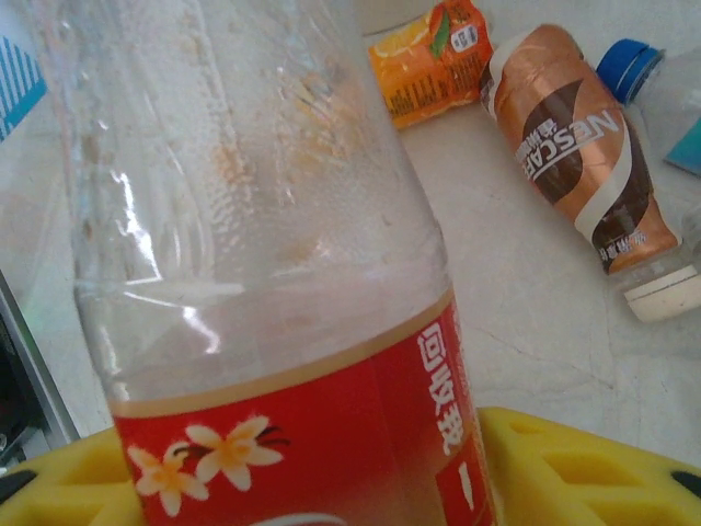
Q1. Need the closer of the spot at pixel (x=644, y=283) and the spot at pixel (x=423, y=81) to the camera.
A1. The spot at pixel (x=644, y=283).

Q2. Tell me how far into the scene the spot at pixel (x=530, y=330) sits, measured from the camera. I need it in cm.
A2. 24.2 cm.

Q3. need distance the spot at pixel (x=530, y=330) to the spot at pixel (x=686, y=254)
I need it in cm.
A3. 8.1 cm.

Q4. Estimate the camera's range to the spot at pixel (x=686, y=254). I need it in cm.
A4. 19.8 cm.

Q5. How far apart are the spot at pixel (x=423, y=81) and the spot at pixel (x=644, y=283) in real space, point to point (cm)?
A5. 16.6 cm.

Q6. distance camera the spot at pixel (x=620, y=382)
I need it in cm.
A6. 21.9 cm.

Q7. Could you tell me how far apart the spot at pixel (x=620, y=382) and the spot at pixel (x=558, y=279) really are (cm)?
A7. 6.1 cm.

